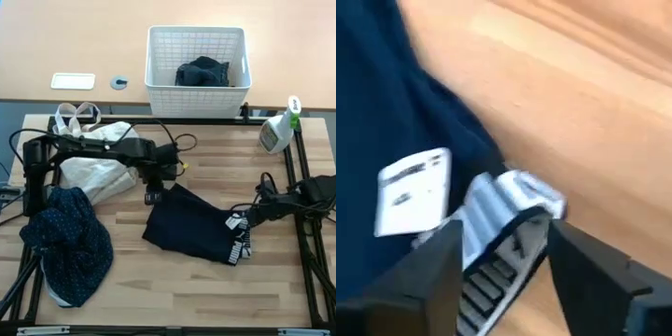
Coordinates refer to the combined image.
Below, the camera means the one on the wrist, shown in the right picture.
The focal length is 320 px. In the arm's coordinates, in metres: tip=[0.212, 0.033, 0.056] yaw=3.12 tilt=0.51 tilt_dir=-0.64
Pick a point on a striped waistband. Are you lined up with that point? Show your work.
Striped waistband: at (498, 212)
Going straight down, the gripper lands at: (527, 220)
Gap right in the picture ≈ -0.012 m
Gap up in the picture ≈ 0.002 m
Picture right, in the arm's axes = (cos(yaw), sin(yaw)) = (cos(3.12), sin(3.12)) = (-1.000, 0.022)
Picture up, in the arm's axes = (-sin(yaw), cos(yaw)) = (-0.022, -1.000)
Move = gap right * picture right + gap up * picture up = -0.012 * (-1.000, 0.022) + 0.002 * (-0.022, -1.000) = (0.012, -0.002) m
Goal = tip + move = (0.212, 0.033) + (0.012, -0.002) = (0.224, 0.031) m
Length of the move = sqrt(0.012^2 + (-0.002)^2) = 0.012 m
Lined up (within 0.02 m)? 0.012 < 0.02, so yes
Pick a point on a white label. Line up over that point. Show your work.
White label: at (412, 188)
Going straight down, the gripper lands at: (527, 220)
Gap right in the picture ≈ -0.077 m
Gap up in the picture ≈ 0.007 m
Picture right, in the arm's axes = (cos(yaw), sin(yaw)) = (cos(3.12), sin(3.12)) = (-1.000, 0.022)
Picture up, in the arm's axes = (-sin(yaw), cos(yaw)) = (-0.022, -1.000)
Move = gap right * picture right + gap up * picture up = -0.077 * (-1.000, 0.022) + 0.007 * (-0.022, -1.000) = (0.077, -0.009) m
Goal = tip + move = (0.212, 0.033) + (0.077, -0.009) = (0.289, 0.024) m
Length of the move = sqrt(0.077^2 + (-0.009)^2) = 0.078 m
Lined up to begin with (within 0.02 m)? 0.078 >= 0.02, so no
